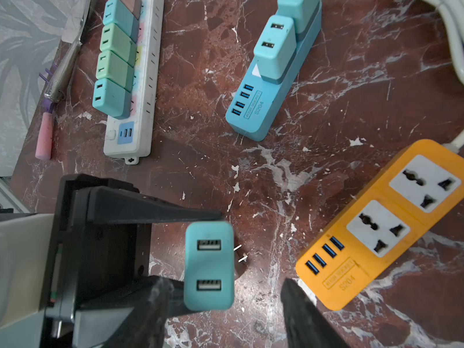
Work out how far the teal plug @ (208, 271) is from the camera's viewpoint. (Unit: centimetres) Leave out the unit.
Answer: 9.8
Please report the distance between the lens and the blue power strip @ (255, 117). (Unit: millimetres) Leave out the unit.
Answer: 231
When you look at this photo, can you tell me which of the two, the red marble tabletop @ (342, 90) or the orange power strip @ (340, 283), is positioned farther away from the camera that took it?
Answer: red marble tabletop
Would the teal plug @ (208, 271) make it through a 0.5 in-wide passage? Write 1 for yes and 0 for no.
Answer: 0
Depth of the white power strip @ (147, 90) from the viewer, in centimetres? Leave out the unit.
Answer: 32.2
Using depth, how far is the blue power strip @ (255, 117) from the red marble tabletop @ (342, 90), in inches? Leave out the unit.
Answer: 4.1
